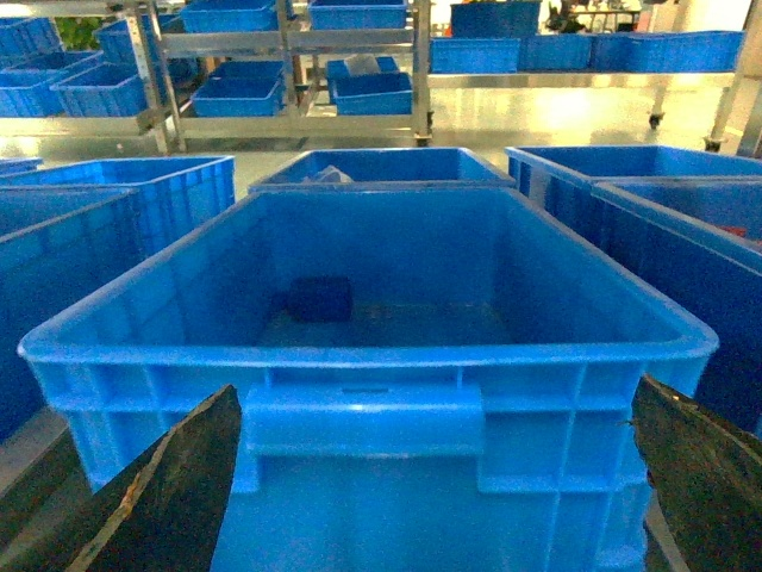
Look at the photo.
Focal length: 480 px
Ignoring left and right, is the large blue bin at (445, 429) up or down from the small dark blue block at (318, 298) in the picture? Down
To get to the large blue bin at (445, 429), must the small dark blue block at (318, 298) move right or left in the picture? Right
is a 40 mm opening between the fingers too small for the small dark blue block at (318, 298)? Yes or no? Yes
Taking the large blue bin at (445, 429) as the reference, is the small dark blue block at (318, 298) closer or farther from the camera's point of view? Farther
